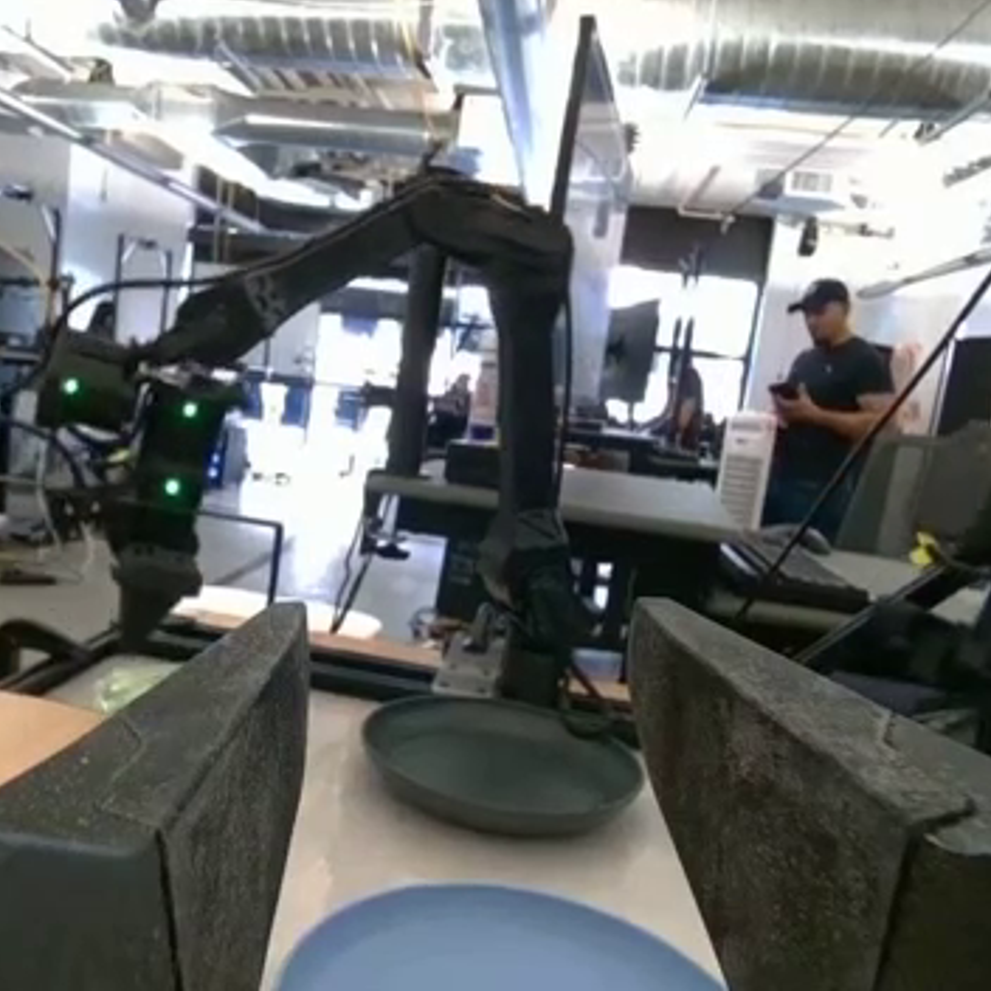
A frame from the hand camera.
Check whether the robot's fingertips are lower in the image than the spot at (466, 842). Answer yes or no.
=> no
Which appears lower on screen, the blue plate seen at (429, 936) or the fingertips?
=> the blue plate seen at (429, 936)
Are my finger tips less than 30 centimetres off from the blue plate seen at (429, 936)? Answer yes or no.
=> no
